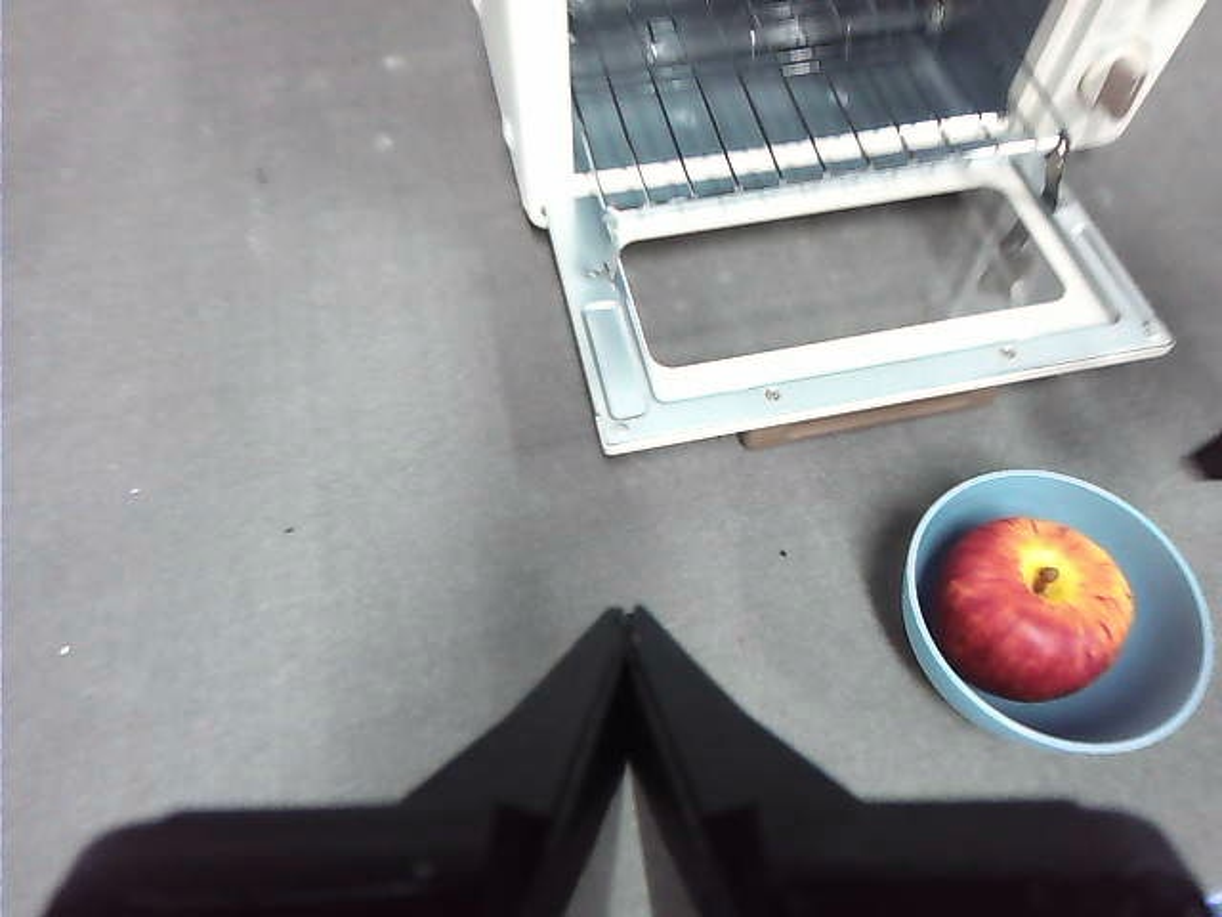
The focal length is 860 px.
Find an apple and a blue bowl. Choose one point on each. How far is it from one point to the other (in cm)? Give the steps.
Apple: pixel (1033, 600), depth ≈ 34.2 cm
Blue bowl: pixel (1142, 698), depth ≈ 34.9 cm
Gap across the image ≈ 6.2 cm
Depth gap = 34.9 − 34.2 = 0.7 cm
Distance = √(gap across the image² + depth gap²) = √(6.2² + 0.7²) = 6.2 cm
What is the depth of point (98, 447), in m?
0.43
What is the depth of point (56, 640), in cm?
38.4
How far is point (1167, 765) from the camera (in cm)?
37.5
